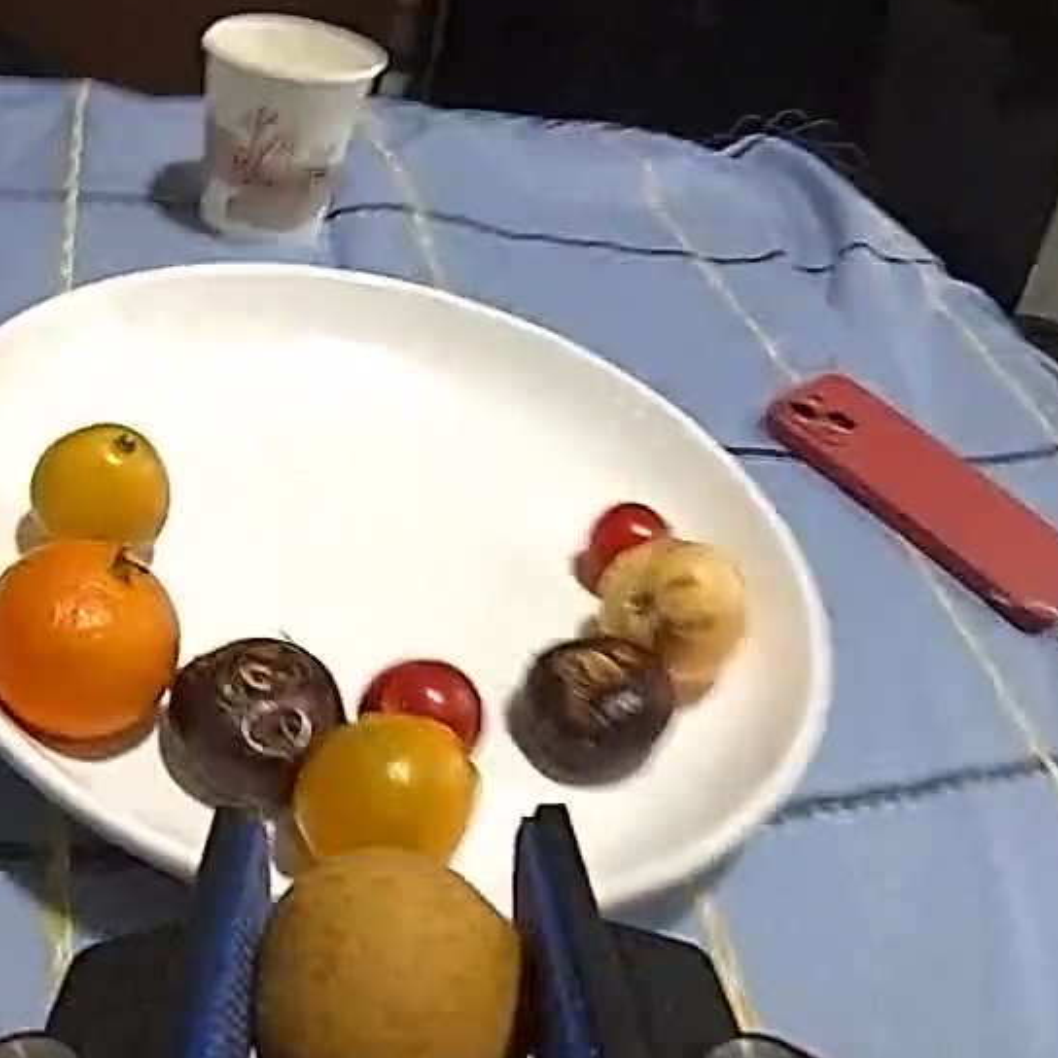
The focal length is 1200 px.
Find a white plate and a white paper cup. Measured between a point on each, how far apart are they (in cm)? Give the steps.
White plate: pixel (397, 467), depth ≈ 38.4 cm
White paper cup: pixel (288, 80), depth ≈ 43.5 cm
Gap in the image plane ≈ 16.0 cm
Depth gap = 43.5 - 38.4 = 5.1 cm
Distance = sqrt(gap in the image plane^2 + depth gap^2) = sqrt(16.0^2 + 5.1^2) = 16.8 cm
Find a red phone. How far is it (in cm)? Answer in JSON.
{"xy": [872, 450], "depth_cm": 46.3}
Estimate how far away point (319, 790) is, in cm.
24.5
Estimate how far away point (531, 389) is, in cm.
40.7
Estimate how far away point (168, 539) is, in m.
0.335
